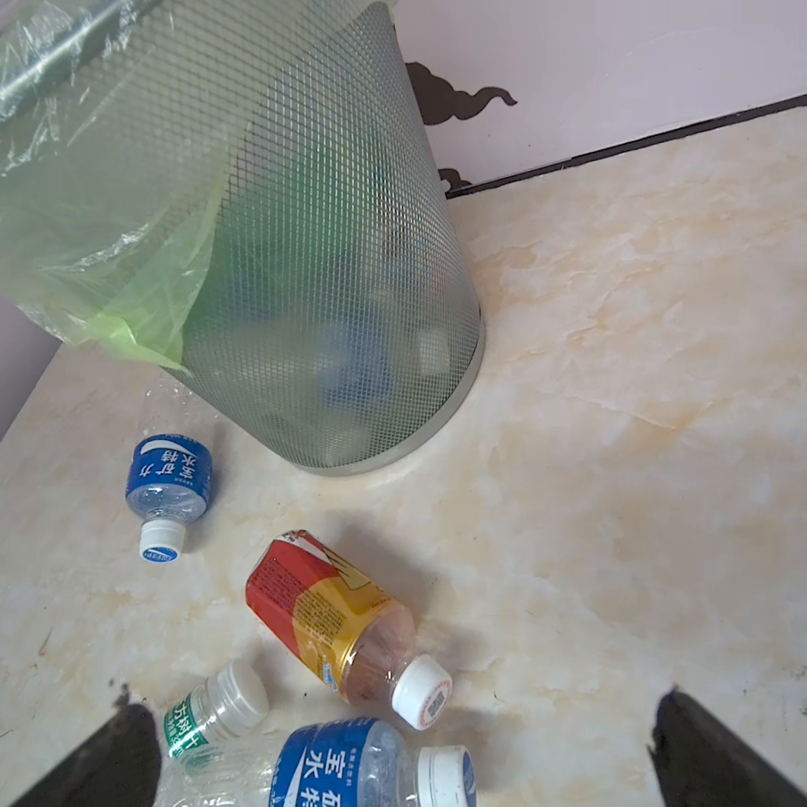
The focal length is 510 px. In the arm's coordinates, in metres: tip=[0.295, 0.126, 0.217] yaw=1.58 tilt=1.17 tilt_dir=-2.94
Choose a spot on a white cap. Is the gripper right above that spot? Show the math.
White cap: pixel (422, 688)
Going straight down, the gripper lands at: (574, 800)
Gap right in the picture ~ -0.059 m
Gap up in the picture ~ 0.043 m
Picture right, in the arm's axes = (cos(yaw), sin(yaw)) = (cos(1.58), sin(1.58)) = (-0.009, 1.000)
Picture up, in the arm's axes = (-sin(yaw), cos(yaw)) = (-1.000, -0.009)
Move = gap right * picture right + gap up * picture up = -0.059 * (-0.009, 1.000) + 0.043 * (-1.000, -0.009) = (-0.042, -0.059) m
Goal = tip + move = (0.295, 0.126) + (-0.042, -0.059) = (0.253, 0.067) m
Distance to move = sqrt((-0.042)**2 + (-0.059)**2) = 0.072 m
Lined up (within 0.02 m)? 0.072 >= 0.02, so no
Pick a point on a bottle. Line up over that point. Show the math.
Bottle: pixel (342, 625)
Going straight down, the gripper lands at: (574, 800)
Gap right in the picture ~ -0.097 m
Gap up in the picture ~ 0.073 m
Picture right, in the arm's axes = (cos(yaw), sin(yaw)) = (cos(1.58), sin(1.58)) = (-0.009, 1.000)
Picture up, in the arm's axes = (-sin(yaw), cos(yaw)) = (-1.000, -0.009)
Move = gap right * picture right + gap up * picture up = -0.097 * (-0.009, 1.000) + 0.073 * (-1.000, -0.009) = (-0.072, -0.098) m
Goal = tip + move = (0.295, 0.126) + (-0.072, -0.098) = (0.223, 0.028) m
Distance to move = sqrt((-0.072)**2 + (-0.098)**2) = 0.122 m
Lined up already (within 0.02 m)? 0.122 >= 0.02, so no
